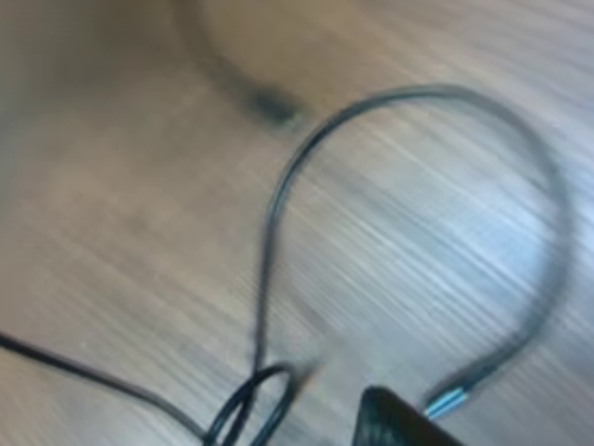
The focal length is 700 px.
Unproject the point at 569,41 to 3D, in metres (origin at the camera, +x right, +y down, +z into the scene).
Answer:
(0.113, -0.078, 0.318)

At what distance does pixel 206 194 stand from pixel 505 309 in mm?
153

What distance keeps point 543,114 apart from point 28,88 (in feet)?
0.978

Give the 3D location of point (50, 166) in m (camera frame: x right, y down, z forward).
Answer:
(-0.154, -0.035, 0.416)

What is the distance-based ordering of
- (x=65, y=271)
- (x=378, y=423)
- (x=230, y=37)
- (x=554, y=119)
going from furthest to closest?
(x=65, y=271) > (x=230, y=37) > (x=554, y=119) > (x=378, y=423)

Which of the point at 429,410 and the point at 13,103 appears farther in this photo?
the point at 13,103

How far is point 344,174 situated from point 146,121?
12.1cm

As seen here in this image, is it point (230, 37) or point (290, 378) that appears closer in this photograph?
point (290, 378)

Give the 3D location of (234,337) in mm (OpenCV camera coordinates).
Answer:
(-33, 59, 365)

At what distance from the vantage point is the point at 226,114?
37.4cm

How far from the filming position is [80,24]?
415mm

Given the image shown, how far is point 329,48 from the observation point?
0.356m

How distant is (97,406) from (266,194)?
0.515 feet

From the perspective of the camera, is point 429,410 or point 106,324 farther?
point 106,324

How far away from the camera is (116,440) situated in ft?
1.264

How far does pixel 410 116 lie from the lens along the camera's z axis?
1.114ft

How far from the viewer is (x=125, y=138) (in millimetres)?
397

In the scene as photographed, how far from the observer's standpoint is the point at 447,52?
33.5 centimetres

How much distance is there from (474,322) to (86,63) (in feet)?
0.857

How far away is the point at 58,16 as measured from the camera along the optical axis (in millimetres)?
421

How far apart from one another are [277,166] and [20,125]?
0.184m

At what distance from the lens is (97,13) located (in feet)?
1.346

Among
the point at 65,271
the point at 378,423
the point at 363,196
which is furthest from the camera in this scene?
the point at 65,271
